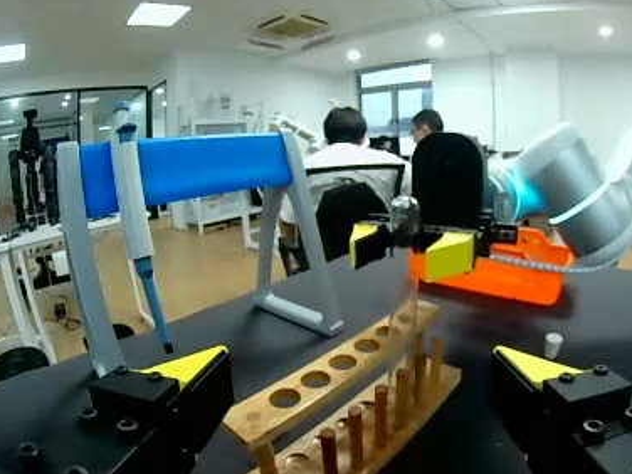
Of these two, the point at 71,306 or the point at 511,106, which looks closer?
the point at 71,306

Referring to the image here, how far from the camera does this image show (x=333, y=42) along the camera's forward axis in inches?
171.66

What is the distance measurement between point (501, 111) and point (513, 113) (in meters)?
0.296

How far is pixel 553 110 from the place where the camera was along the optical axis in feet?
12.904

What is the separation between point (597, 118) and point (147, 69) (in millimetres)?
6897

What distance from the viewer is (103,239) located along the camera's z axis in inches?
174.73

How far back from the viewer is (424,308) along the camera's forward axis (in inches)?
13.58

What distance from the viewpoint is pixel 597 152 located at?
3.676 m

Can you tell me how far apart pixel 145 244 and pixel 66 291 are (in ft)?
10.483

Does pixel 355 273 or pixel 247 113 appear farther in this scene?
pixel 247 113

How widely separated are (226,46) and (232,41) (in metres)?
0.244

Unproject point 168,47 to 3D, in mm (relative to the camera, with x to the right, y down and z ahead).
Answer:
(-2129, -2574, 4177)

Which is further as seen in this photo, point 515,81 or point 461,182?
point 515,81

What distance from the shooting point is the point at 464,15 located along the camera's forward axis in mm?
3198

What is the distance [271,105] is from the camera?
17.394 feet

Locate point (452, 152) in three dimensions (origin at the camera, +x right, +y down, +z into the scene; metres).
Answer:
(0.117, -0.073, 0.287)

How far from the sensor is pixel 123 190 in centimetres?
27.8

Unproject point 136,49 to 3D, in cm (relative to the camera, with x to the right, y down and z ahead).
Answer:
(-256.8, -252.5, 401.0)

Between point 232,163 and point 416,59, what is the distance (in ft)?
19.520

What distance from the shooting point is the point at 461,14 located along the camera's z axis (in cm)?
320.6

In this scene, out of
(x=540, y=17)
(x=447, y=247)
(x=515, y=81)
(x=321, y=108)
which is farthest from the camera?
(x=321, y=108)

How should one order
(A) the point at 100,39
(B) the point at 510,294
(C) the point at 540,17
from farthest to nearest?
(A) the point at 100,39
(C) the point at 540,17
(B) the point at 510,294

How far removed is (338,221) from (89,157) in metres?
1.095
